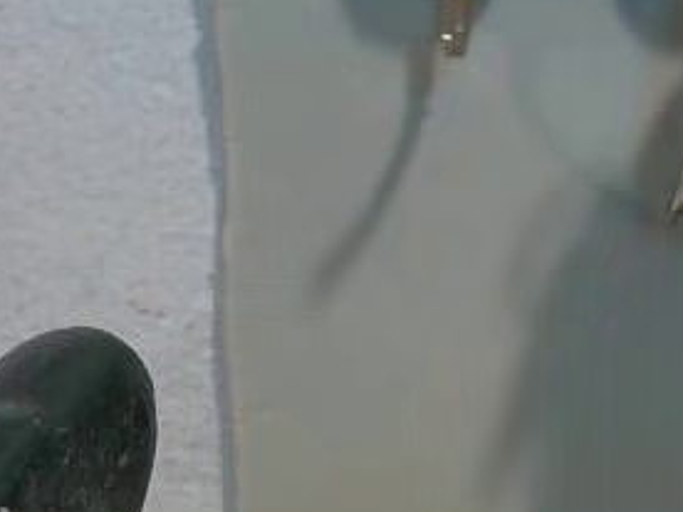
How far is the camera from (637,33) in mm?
220

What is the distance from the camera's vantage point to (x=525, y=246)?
0.228 meters

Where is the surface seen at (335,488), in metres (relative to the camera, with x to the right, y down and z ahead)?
(-0.001, 0.055, 0.237)

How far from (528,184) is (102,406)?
154mm

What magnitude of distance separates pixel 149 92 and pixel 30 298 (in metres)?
0.054

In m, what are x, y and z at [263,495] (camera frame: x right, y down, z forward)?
(-0.018, 0.057, 0.237)

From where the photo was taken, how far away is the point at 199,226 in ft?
0.748

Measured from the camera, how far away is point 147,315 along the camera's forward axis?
0.231 meters

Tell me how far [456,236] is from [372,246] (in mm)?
19

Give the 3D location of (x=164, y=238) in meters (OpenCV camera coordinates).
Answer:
(-0.039, -0.004, 0.229)

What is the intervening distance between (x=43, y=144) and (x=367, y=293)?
78 millimetres

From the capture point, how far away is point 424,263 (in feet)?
0.749

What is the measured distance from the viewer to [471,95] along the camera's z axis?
8.76 inches

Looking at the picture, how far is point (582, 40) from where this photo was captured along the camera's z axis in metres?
0.220

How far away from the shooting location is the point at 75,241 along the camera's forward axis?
0.749 feet

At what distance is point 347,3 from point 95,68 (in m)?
0.056

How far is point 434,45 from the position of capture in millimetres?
221

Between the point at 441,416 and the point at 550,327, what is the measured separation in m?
0.033
